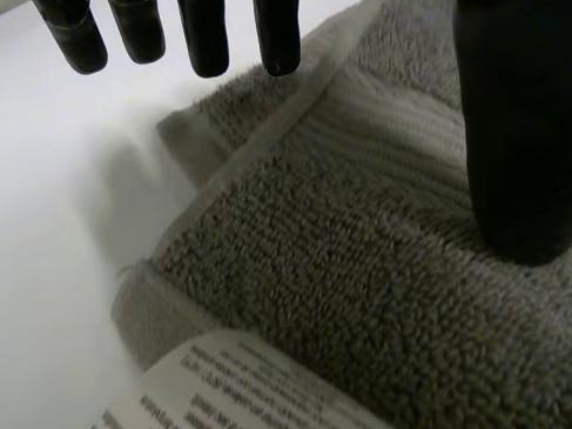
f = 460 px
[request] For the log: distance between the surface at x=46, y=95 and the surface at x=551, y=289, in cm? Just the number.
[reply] 26.1
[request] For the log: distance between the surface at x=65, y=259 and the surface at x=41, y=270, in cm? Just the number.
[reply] 0.8
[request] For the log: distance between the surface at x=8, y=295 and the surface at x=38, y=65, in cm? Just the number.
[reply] 21.1
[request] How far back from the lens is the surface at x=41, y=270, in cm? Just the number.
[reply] 15.2
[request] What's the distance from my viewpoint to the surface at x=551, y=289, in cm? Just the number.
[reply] 9.8
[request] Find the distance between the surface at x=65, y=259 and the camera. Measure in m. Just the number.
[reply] 0.153
